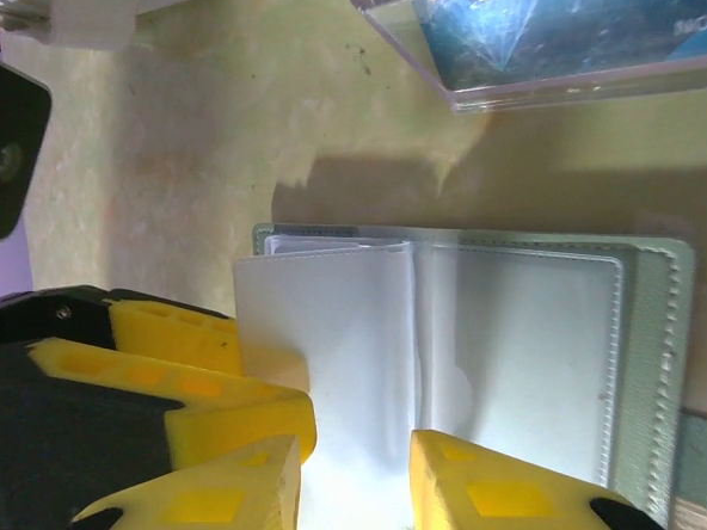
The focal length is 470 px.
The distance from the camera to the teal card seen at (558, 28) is 10.4 centimeters.
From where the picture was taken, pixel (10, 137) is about 11.6 centimeters away.
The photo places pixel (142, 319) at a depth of 14.0 centimeters.
